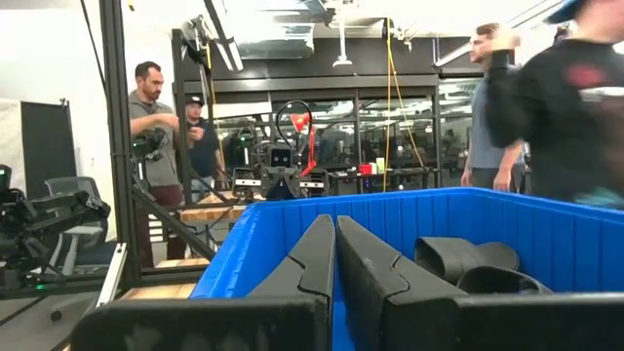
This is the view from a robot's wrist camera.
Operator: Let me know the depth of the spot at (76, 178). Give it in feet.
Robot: 8.6 feet
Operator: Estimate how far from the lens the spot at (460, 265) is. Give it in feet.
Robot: 1.4 feet
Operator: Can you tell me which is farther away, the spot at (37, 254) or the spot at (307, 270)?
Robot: The spot at (37, 254)
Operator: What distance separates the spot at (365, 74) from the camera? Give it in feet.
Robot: 17.5 feet
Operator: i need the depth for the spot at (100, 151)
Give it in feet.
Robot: 11.4 feet
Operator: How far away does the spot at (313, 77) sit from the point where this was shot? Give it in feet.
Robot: 17.5 feet
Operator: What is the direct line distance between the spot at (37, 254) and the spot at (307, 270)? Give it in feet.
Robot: 3.0 feet
